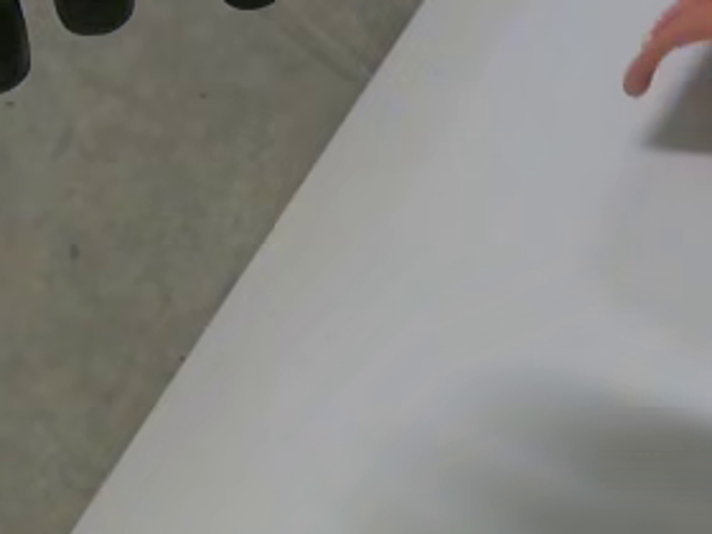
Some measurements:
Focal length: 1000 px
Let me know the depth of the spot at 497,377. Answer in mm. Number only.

337

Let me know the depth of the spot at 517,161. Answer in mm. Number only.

425

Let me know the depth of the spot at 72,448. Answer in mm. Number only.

637

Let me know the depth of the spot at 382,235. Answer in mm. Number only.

501

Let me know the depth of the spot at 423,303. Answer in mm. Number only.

416

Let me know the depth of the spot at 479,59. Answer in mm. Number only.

540

